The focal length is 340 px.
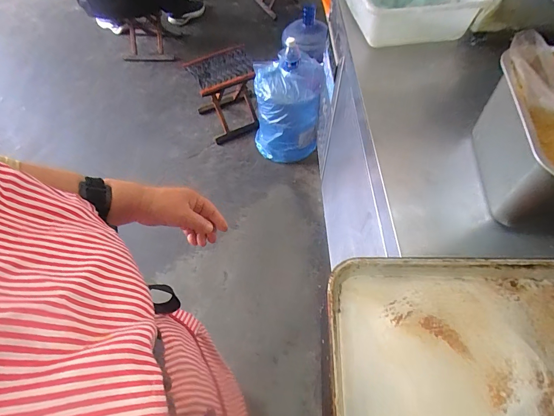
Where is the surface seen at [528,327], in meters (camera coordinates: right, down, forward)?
(0.273, 0.130, 0.363)

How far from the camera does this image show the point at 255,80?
4.606 ft

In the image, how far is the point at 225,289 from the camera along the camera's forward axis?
4.362 ft

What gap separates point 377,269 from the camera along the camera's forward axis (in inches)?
15.17

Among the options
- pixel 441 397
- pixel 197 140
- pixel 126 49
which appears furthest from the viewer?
pixel 126 49

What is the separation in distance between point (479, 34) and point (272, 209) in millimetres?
932

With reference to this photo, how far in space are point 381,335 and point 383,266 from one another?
0.074m

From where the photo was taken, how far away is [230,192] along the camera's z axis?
1569 millimetres

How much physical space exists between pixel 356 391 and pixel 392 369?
43 mm

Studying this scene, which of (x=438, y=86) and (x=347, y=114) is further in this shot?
(x=347, y=114)

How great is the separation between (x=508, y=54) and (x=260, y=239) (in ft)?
3.534

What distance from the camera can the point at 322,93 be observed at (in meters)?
1.309

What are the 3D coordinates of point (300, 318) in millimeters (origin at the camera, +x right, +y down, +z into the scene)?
(87, 409, 1238)

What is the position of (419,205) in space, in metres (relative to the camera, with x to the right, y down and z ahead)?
(0.486, -0.008, 1.147)

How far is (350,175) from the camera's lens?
1264 millimetres

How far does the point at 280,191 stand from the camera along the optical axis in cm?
157.6

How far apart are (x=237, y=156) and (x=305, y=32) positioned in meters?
0.642

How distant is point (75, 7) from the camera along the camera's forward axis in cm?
212.3

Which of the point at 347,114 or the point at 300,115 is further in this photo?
the point at 300,115

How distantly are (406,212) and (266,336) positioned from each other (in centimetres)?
68.5

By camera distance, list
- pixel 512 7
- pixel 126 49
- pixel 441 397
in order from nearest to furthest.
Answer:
1. pixel 441 397
2. pixel 512 7
3. pixel 126 49

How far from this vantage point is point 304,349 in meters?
1.184

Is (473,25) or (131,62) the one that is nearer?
(473,25)
